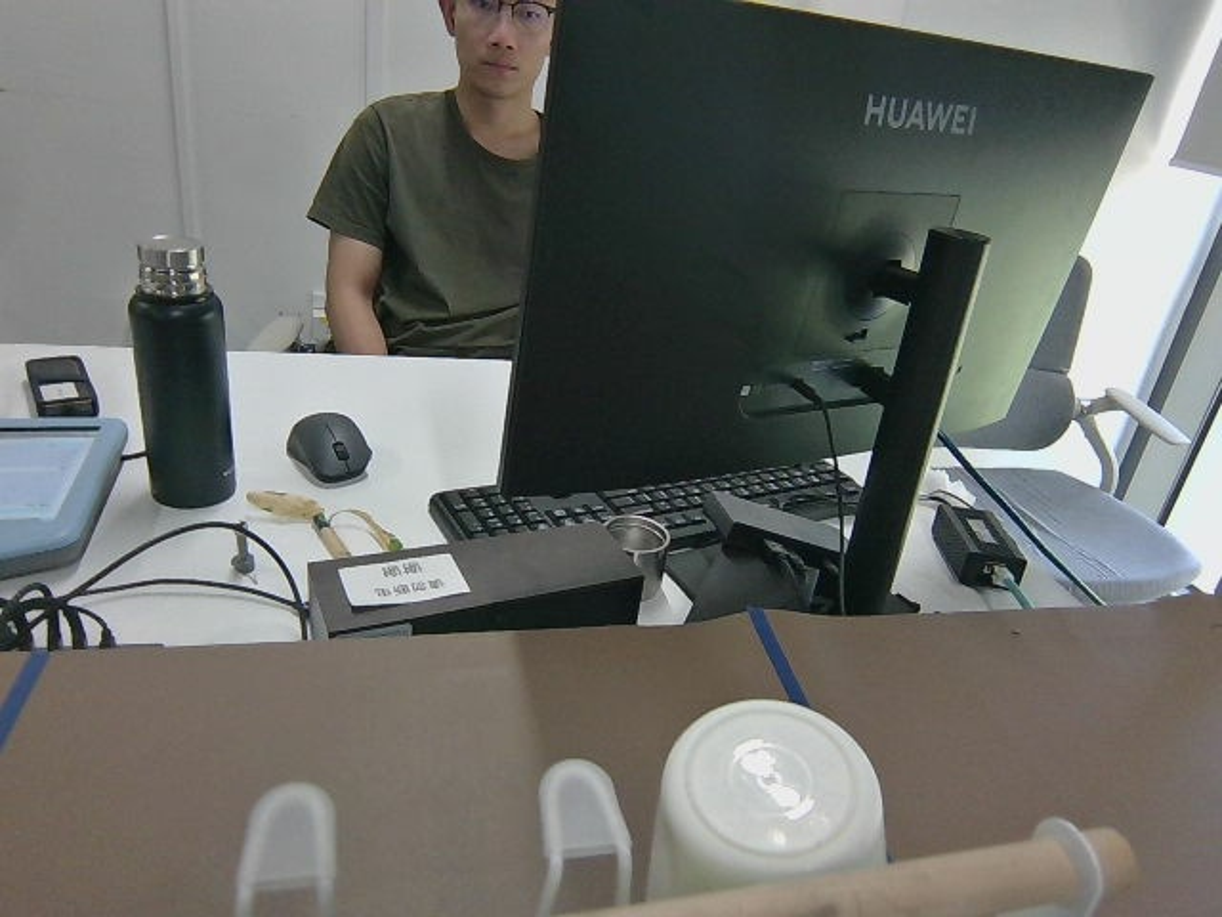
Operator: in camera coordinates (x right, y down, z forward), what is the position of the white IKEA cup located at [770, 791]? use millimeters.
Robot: [39, 84, 222]
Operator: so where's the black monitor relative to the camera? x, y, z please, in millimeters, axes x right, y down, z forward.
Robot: [83, -181, 536]
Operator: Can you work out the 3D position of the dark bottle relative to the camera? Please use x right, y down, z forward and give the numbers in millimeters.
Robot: [-348, -113, 703]
